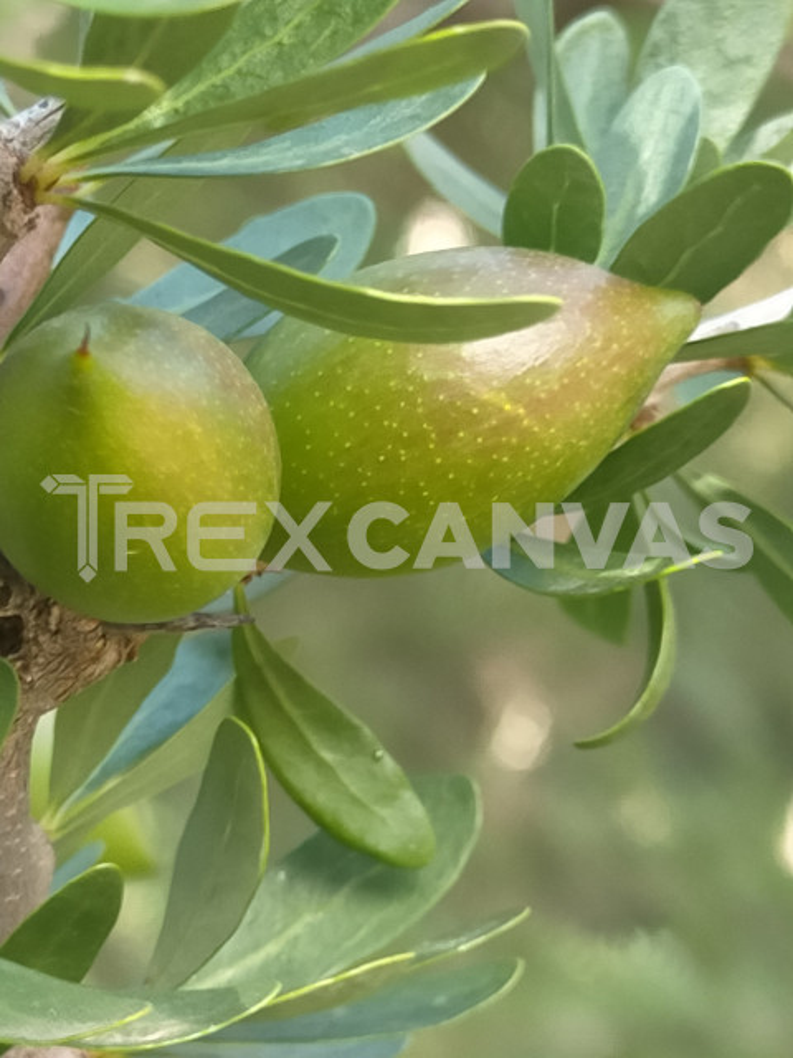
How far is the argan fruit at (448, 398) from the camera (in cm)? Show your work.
Edge pixels: (247, 361), (670, 361)
True size ≈ 2.8 cm
Size in pixels = 670 − 247 = 423 px
Focal length ≈ 2940 px
Distance from the camera = focal length × true size ÷ size in pixels = 2940 × 2.8 ÷ 423 = 19.5 cm
